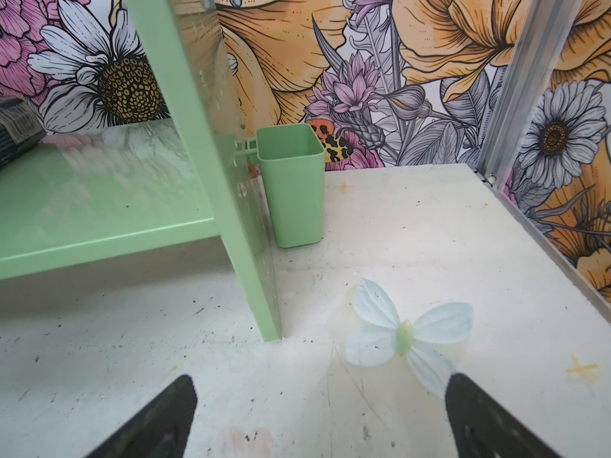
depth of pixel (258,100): 0.409 meters.
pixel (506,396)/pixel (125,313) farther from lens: Pixel (125,313).
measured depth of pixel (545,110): 0.334 meters.
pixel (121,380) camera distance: 0.204 meters.
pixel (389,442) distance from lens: 0.153 meters.
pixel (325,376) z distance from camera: 0.188 meters.
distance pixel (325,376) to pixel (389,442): 0.057 meters.
